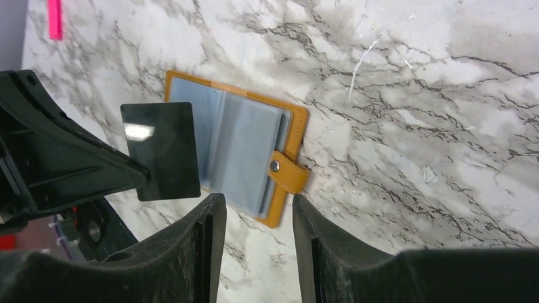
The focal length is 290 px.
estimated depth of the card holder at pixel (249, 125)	236mm
